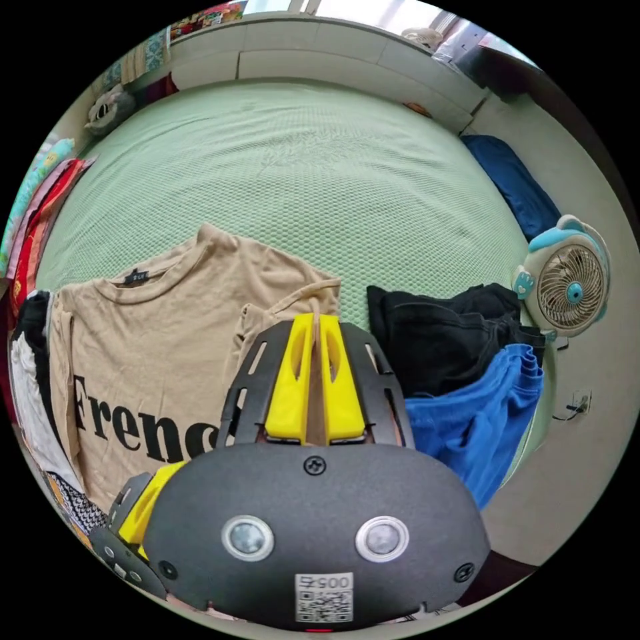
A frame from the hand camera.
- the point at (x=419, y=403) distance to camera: 12.0 centimeters
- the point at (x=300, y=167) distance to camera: 26.7 centimeters
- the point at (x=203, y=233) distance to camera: 19.3 centimeters
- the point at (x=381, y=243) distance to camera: 25.4 centimeters
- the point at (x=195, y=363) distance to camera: 18.8 centimeters
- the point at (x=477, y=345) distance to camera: 13.7 centimeters
